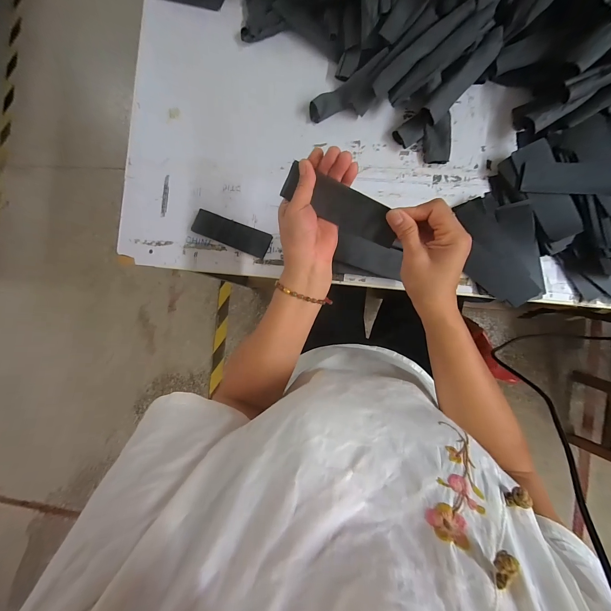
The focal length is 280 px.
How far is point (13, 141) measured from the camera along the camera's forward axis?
1464 millimetres

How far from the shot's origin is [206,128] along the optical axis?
52.2cm

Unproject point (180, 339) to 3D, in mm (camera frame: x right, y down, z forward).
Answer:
(-620, 168, 1370)

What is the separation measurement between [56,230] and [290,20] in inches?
64.14

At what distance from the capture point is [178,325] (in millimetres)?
1373

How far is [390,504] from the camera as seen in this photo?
20.0cm

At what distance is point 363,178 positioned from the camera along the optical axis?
48.1cm

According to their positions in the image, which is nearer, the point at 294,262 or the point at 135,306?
the point at 294,262

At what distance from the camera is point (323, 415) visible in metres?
0.24

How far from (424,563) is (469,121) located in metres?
0.59

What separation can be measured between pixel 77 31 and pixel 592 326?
2.74 metres

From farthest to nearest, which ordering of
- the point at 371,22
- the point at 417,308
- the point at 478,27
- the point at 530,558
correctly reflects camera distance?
the point at 371,22, the point at 478,27, the point at 417,308, the point at 530,558

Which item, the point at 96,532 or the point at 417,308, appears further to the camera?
the point at 417,308

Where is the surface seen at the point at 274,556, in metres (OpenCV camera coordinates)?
(-0.018, 0.146, 0.160)

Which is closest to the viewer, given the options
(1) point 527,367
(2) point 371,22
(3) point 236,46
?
(2) point 371,22

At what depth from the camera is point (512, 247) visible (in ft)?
1.45

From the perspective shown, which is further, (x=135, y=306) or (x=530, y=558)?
(x=135, y=306)

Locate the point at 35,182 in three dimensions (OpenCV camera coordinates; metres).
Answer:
(-1.433, -0.650, 1.460)

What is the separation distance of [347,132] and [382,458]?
1.673 ft

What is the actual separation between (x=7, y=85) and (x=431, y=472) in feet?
8.15

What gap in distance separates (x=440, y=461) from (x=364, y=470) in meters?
0.06

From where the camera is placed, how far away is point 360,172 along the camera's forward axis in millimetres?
485

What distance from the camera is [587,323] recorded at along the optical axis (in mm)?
1102
